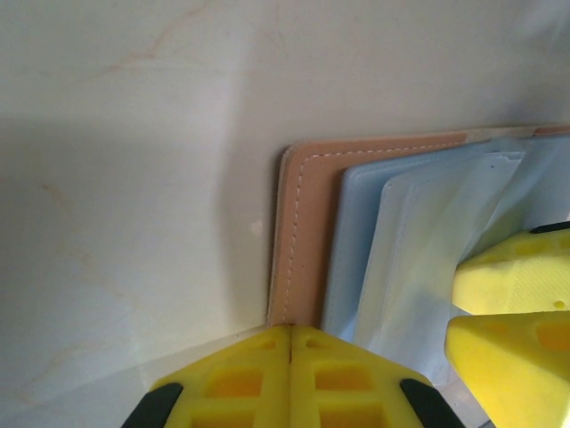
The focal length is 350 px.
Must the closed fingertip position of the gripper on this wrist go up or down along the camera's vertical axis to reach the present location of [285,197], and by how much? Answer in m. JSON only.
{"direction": "up", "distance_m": 0.038}

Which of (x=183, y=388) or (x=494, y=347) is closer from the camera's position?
(x=183, y=388)

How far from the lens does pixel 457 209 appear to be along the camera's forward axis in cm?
11.4

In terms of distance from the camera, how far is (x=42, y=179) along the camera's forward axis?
5.1 centimetres

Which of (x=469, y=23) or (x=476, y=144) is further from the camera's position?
(x=476, y=144)

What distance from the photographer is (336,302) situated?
94 millimetres

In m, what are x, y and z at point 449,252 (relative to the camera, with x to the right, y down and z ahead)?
(0.058, 0.014, 0.123)

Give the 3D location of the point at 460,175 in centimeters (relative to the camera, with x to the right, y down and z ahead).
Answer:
(5.4, -1.2, 10.7)

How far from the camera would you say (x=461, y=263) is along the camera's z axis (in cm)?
13.2

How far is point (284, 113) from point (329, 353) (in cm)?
5.0

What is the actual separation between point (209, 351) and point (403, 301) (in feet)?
0.217

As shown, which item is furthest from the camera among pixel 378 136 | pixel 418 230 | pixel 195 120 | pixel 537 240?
pixel 537 240

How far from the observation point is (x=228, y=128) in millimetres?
64

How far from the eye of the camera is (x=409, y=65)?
82 millimetres

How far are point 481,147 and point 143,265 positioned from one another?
0.103m

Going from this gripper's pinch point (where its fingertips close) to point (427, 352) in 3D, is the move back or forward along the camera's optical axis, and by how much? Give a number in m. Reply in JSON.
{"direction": "forward", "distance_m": 0.050}

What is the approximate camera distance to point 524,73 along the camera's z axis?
0.109m

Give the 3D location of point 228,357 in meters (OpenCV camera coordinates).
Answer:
(-0.012, 0.030, 0.074)

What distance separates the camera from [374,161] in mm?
86

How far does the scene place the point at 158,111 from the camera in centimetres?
5.6

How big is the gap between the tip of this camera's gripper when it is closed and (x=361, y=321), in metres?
0.024

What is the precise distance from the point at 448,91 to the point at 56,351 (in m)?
0.107

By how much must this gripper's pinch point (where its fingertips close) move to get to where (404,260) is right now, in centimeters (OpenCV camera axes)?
(3.5, -2.0, 1.3)

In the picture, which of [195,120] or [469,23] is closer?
[195,120]

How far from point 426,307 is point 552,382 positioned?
53mm

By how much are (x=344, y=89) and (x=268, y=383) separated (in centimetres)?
6.0

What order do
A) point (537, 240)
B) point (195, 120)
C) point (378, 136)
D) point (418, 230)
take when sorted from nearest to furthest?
point (195, 120) < point (378, 136) < point (418, 230) < point (537, 240)
